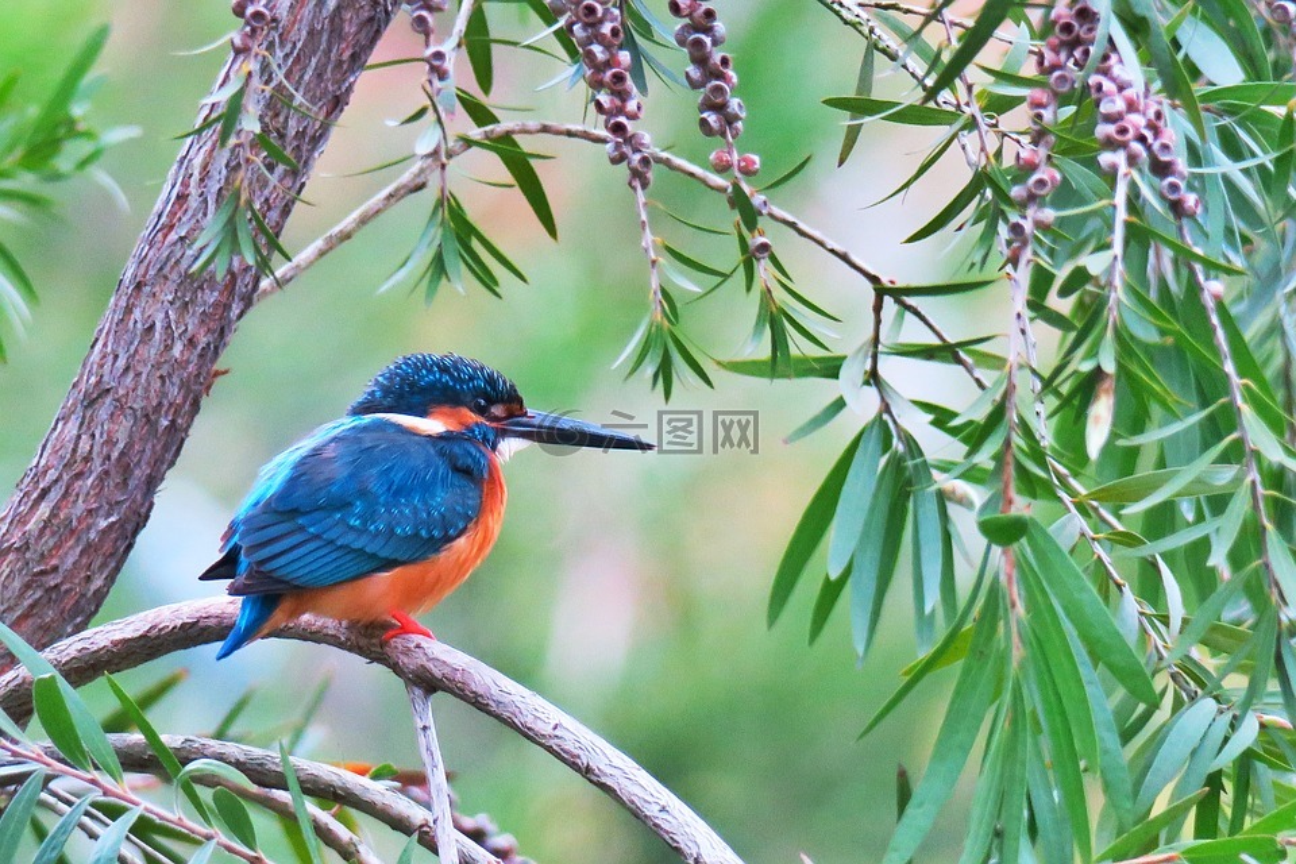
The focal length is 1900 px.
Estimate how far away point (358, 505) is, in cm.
58.8
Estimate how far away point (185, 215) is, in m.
0.524
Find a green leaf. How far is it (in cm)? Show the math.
Pixel: (878, 551)
Edges: (856, 654), (897, 451)
Size in pixels = sqrt((897 - 856)^2 + (654 - 451)^2) = 207 px
Real size: about 5.2 cm
Depth = focal length * real size / size in pixels = 1900 * 5.2 / 207 = 47.7 cm
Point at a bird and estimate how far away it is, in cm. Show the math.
Pixel: (385, 500)
Edges: (219, 650), (523, 407)
Size in pixels = sqrt((523 - 219)^2 + (650 - 407)^2) = 389 px
Real size: about 12.2 cm
Depth = focal length * real size / size in pixels = 1900 * 12.2 / 389 = 59.6 cm
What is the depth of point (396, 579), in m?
0.583
